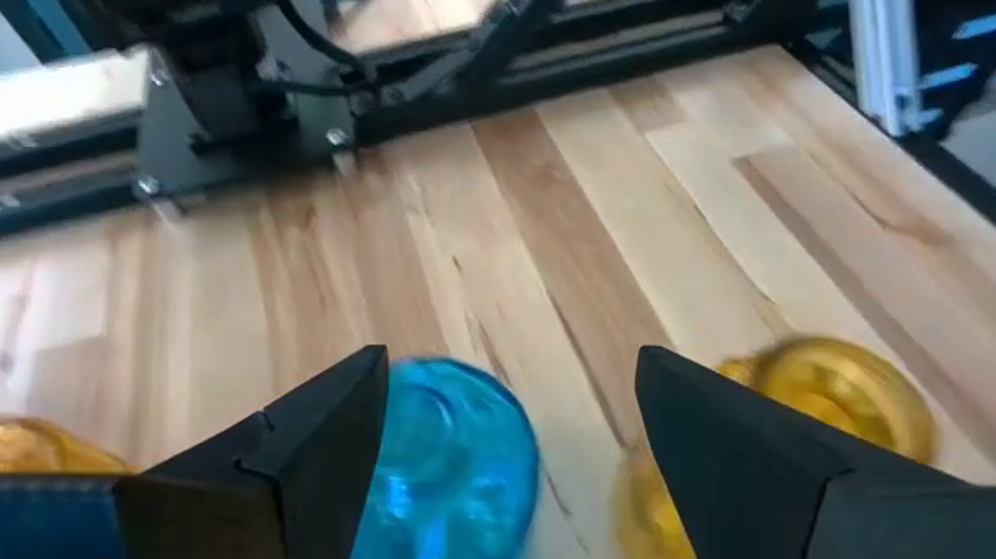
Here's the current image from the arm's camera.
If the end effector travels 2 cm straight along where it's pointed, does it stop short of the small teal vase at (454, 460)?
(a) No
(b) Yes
a
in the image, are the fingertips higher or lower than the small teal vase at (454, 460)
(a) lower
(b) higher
b
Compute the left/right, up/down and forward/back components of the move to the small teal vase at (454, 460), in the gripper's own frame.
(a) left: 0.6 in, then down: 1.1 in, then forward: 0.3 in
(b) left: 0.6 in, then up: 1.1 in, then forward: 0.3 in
a
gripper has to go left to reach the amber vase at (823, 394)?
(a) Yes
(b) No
b
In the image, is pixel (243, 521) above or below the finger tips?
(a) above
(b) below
b
